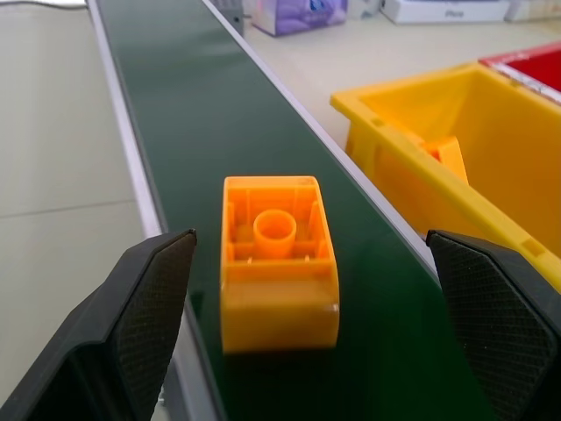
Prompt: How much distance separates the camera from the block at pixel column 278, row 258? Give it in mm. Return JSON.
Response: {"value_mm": 102}

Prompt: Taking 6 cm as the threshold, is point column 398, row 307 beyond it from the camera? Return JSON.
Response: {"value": true}

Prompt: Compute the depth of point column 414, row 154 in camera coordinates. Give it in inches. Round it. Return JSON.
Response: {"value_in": 6}

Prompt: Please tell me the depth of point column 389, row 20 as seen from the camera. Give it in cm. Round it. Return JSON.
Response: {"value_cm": 49}

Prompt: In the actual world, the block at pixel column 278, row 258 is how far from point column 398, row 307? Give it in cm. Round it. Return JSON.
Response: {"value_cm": 4}

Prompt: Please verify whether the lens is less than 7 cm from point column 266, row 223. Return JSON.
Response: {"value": false}

